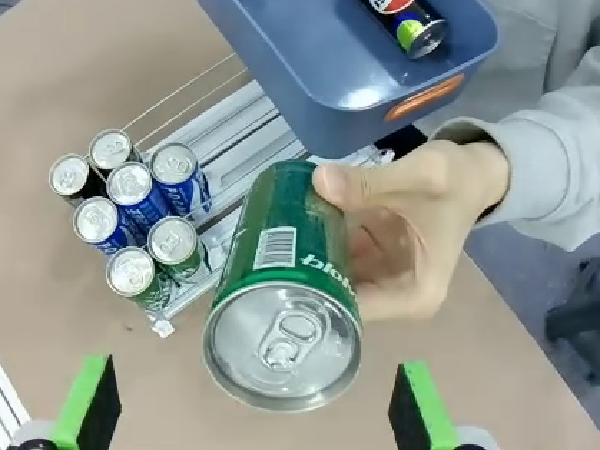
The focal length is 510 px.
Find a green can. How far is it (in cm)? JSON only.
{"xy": [133, 275], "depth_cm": 51.9}
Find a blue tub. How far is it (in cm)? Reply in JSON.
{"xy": [330, 68], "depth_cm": 47.7}
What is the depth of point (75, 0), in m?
0.818
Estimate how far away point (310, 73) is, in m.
0.476
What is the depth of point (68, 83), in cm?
76.5
